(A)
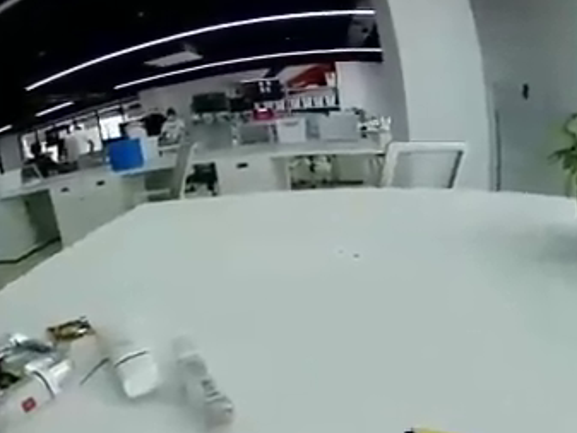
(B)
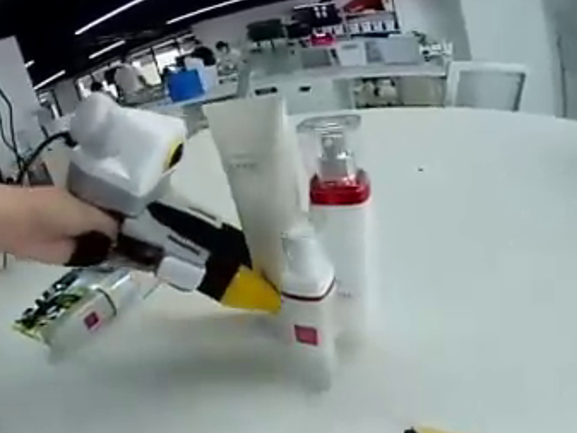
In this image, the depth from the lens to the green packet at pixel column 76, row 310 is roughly 320 millimeters.
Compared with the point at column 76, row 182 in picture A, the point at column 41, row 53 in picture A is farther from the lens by 1242 millimeters.
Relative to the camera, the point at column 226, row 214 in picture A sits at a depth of 966 millimeters.
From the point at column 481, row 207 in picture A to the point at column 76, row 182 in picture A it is 2886 millimeters.
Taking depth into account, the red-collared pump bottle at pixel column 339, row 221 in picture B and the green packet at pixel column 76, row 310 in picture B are 285 millimeters apart.
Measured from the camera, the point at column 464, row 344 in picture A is 359 millimeters away.
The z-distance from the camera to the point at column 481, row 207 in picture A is 912 millimeters.
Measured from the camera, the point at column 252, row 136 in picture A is 4363 millimeters away.
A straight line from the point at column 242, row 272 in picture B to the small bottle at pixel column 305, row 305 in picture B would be 64 millimeters long.
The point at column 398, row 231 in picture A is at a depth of 743 millimeters.
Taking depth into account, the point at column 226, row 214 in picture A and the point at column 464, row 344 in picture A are 727 millimeters apart.
